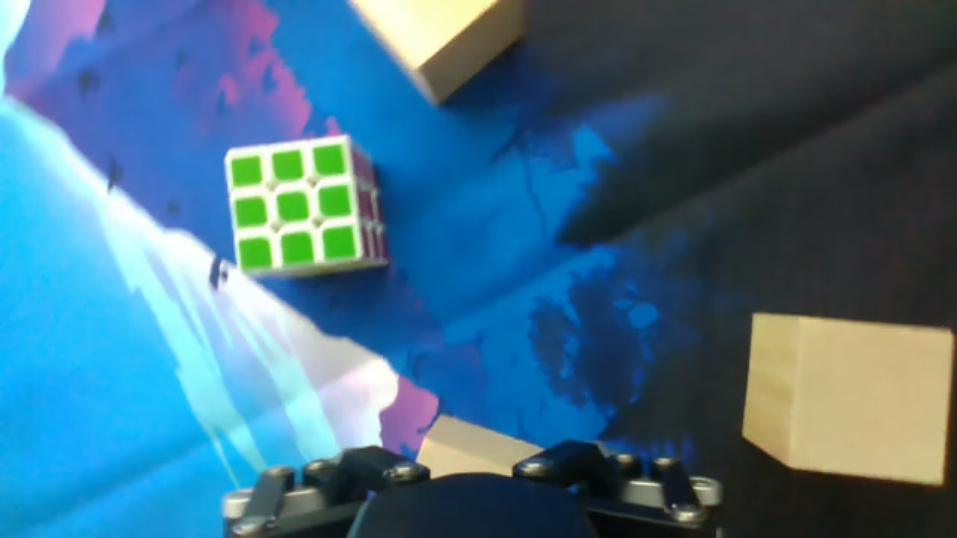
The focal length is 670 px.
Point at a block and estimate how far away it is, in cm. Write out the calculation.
Position in the image: (848, 378)
Edges: (841, 475), (854, 321)
Apparent size = sqrt((854 - 841)^2 + (475 - 321)^2) = 155 px
Actual size: about 6.0 cm
Depth = focal length * actual size / apparent size = 670 * 6.0 / 155 = 25.9 cm
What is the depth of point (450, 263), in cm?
34.2
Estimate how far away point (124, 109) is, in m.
0.359
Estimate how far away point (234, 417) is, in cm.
34.6
